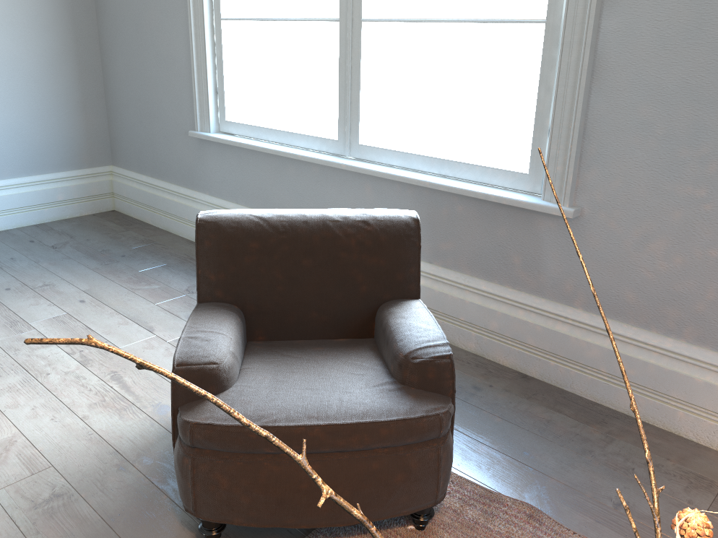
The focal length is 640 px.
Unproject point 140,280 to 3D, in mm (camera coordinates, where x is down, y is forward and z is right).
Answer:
(68, 3764, -1284)

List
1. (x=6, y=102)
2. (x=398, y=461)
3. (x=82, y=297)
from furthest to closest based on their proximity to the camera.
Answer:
(x=6, y=102) > (x=82, y=297) > (x=398, y=461)

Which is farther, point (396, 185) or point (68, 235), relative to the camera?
point (68, 235)

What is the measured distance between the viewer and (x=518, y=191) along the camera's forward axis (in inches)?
108

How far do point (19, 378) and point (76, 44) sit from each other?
2.98 metres

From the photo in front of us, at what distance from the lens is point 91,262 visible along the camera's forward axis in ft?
13.2

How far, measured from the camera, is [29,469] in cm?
215

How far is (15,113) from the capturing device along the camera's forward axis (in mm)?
4515

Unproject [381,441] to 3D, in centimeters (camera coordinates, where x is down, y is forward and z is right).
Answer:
(45, 168, 6)

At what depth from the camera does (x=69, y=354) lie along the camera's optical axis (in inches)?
114

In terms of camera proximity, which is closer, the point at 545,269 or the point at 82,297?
the point at 545,269

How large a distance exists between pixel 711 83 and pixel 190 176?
10.7ft

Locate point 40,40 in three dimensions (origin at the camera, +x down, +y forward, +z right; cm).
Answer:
(-161, 451, -225)

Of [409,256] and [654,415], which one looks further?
[654,415]

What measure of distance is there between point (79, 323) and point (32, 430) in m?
0.94

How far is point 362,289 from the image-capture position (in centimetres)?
226

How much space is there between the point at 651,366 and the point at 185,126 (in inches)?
127

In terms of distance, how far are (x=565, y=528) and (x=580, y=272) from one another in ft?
3.48

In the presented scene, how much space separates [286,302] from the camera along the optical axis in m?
2.24

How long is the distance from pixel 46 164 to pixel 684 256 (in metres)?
4.33

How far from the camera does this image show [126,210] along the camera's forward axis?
506cm

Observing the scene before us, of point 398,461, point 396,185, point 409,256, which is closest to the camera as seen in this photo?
point 398,461

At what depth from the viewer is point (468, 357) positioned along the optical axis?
2.96m
